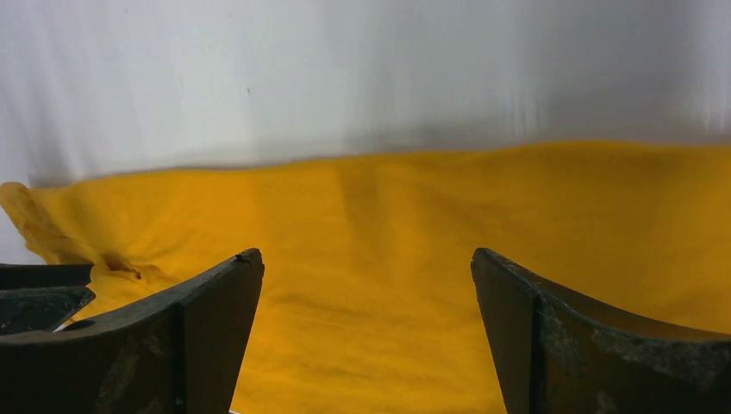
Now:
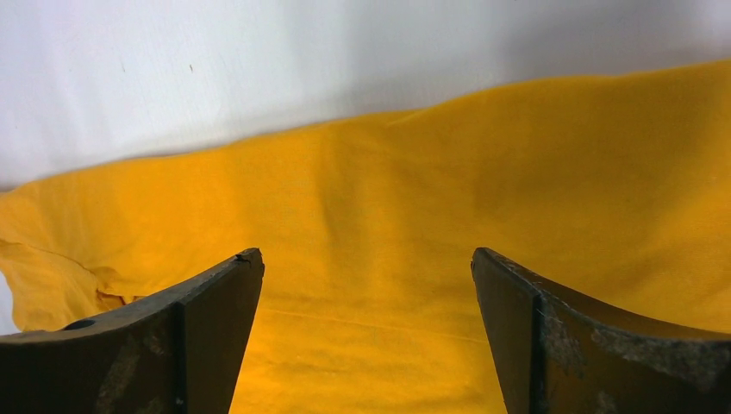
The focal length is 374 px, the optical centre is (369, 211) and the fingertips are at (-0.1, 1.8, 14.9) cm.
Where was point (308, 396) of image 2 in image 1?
[339, 398]
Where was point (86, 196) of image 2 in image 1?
[124, 198]
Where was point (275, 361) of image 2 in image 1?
[309, 364]
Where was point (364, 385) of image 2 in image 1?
[393, 392]
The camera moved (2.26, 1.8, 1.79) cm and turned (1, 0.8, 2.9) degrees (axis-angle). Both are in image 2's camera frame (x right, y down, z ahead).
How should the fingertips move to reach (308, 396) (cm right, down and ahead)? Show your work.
In image 1: (339, 398)
Lens distortion: small
Corrected for the turn = (339, 398) rotated by (-1, -0.8, -2.9) degrees = (343, 408)
Disparity in x = 343 - 308 = 35 px
Pixels from centre = 343 - 369 = -26 px
Depth = (focal length × move right - pixels from centre × move ahead) / disparity = (374 × 2.26 - (-26) × 1.79) / 35 = (845.24 - (-46.54)) / 35 = 891.78 / 35 = 25.5 cm
Right of the camera = (x - centre x) × depth / focal length = (308 - 369) × 25.5 / 374 = -4.2 cm
Down from the camera = (y - centre y) × depth / focal length = (396 - 211) × 25.5 / 374 = 12.6 cm
From the fingertips = (right, down, depth) - fingertips = (-4.2, 12.6, 25.5) - (-0.1, 1.8, 14.9) = (-4.1, 10.8, 10.6) cm
Would the fingertips close on that exact spot? no
